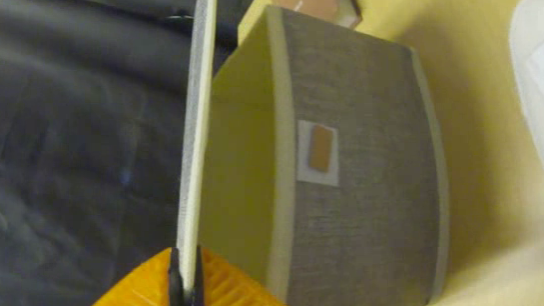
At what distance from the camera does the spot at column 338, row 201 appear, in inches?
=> Roughly 8 in from the viewpoint.
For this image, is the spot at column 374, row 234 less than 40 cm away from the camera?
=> Yes
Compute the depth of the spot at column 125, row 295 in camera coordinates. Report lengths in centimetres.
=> The depth is 10 cm.
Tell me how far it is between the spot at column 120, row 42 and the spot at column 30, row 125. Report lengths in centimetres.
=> roughly 41 cm
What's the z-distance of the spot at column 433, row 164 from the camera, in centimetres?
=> Roughly 26 cm.
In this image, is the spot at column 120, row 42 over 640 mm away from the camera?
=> Yes
